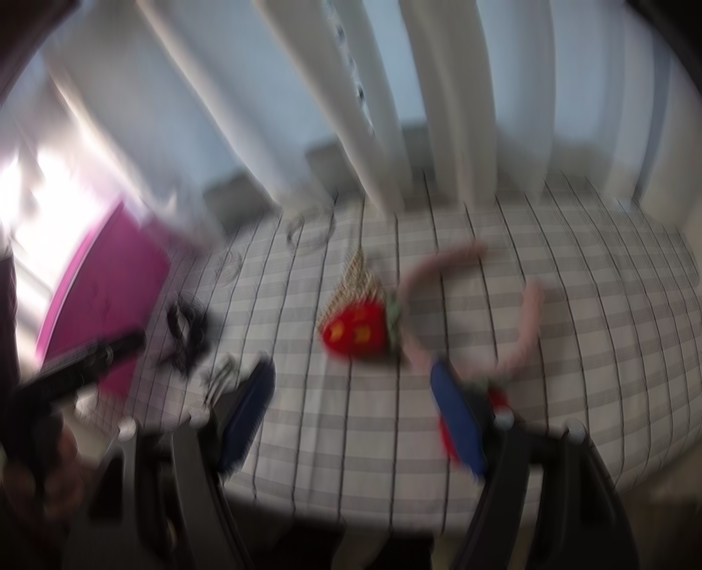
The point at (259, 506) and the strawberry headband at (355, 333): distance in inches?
8.9 in.
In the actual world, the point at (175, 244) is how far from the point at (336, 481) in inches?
22.7 in.
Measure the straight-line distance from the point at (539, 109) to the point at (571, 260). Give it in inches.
7.2 in.
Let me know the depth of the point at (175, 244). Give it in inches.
20.2 in.
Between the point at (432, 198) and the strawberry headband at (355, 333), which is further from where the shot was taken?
The point at (432, 198).
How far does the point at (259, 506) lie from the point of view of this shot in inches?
8.6 in.
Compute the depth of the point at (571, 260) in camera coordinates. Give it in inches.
9.6 in.
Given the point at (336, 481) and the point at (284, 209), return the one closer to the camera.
The point at (336, 481).
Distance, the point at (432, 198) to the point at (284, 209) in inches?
8.8 in.
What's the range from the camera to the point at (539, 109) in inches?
7.6 in.
